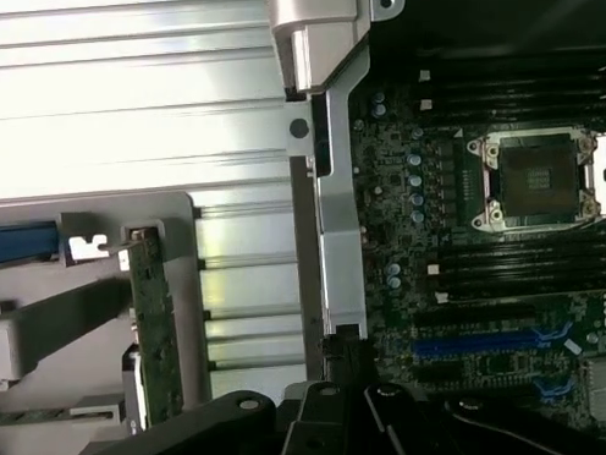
Query: Please tell me the depth of point (x=452, y=48) as seen from the camera.
Result: 322 mm
Query: what depth is point (x=215, y=116) at
Result: 366 mm
Query: Distance of point (x=523, y=279) relative to point (x=247, y=399)?
Result: 299 mm
Query: What distance separates point (x=479, y=3) from point (x=133, y=218)?
Result: 277 mm
Query: Between point (x=479, y=3) and point (x=253, y=83), which is further from where the shot was taken?
Result: point (x=253, y=83)
Query: Work out which of point (x=523, y=279) and point (x=247, y=399) is closer to the camera.
Result: point (x=247, y=399)
